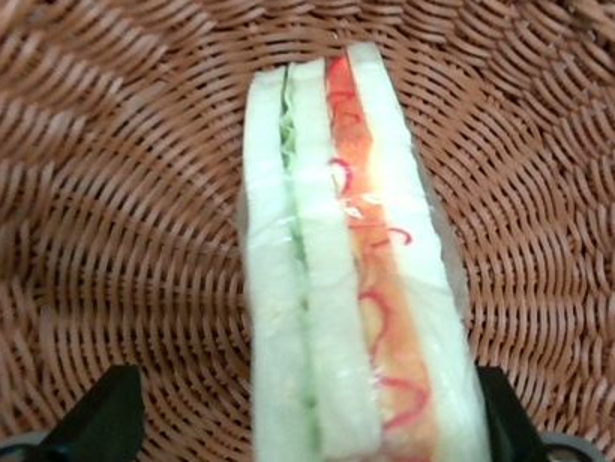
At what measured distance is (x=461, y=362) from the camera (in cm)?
13.0

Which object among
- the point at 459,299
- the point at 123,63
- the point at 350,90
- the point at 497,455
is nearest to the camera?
the point at 497,455

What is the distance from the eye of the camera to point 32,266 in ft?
0.744

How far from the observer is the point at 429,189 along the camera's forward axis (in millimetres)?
166

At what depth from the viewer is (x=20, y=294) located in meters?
0.224

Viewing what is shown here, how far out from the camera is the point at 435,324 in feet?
0.439

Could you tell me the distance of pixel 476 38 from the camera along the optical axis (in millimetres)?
213

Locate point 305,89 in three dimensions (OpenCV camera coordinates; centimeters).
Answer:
(-0.1, -4.7, 18.9)

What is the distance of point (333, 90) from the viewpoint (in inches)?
7.27

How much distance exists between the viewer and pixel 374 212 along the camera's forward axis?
0.153 m

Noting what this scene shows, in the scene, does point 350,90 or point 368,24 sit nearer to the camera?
point 350,90

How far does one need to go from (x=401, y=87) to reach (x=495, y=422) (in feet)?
0.453

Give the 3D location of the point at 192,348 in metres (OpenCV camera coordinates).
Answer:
(-0.044, 0.045, 0.231)

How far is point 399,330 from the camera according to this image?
133 millimetres

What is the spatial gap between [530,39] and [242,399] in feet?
0.570

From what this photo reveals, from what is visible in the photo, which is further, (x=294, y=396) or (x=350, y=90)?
(x=350, y=90)

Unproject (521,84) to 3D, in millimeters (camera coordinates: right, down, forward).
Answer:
(84, -57, 219)

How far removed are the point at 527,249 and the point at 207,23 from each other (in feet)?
0.503

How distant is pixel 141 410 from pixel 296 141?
8.5 centimetres

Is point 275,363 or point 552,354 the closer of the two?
point 275,363

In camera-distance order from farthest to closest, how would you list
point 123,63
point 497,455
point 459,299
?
point 123,63 > point 459,299 > point 497,455

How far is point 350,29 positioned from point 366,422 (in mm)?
154

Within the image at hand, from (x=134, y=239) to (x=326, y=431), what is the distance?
128 mm
